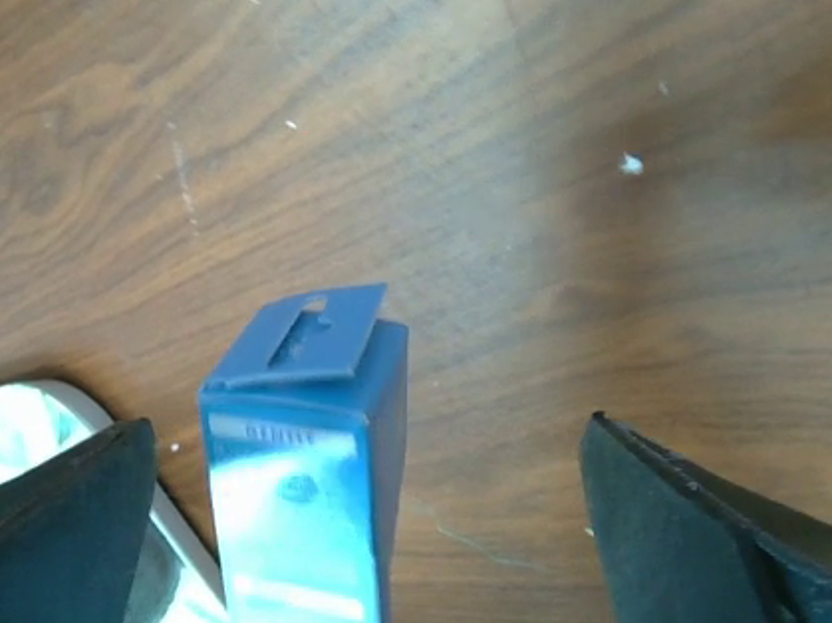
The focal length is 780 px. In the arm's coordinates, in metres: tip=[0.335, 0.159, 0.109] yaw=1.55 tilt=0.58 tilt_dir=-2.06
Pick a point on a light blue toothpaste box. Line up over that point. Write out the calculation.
Light blue toothpaste box: at (302, 403)
Where the gripper would land: (365, 431)
Error right in the picture: about -0.002 m
Error up in the picture: about 0.017 m
Picture right, in the arm's axes = (cos(yaw), sin(yaw)) = (cos(1.55), sin(1.55)) = (0.021, 1.000)
Picture up, in the arm's axes = (-sin(yaw), cos(yaw)) = (-1.000, 0.021)
Move = error right * picture right + error up * picture up = -0.002 * (0.021, 1.000) + 0.017 * (-1.000, 0.021) = (-0.017, -0.002) m
New position = tip + move = (0.335, 0.159) + (-0.017, -0.002) = (0.318, 0.157) m
Distance to move = sqrt((-0.017)^2 + (-0.002)^2) = 0.017 m
Lined up before the move (within 0.02 m)? 0.017 < 0.02, so yes
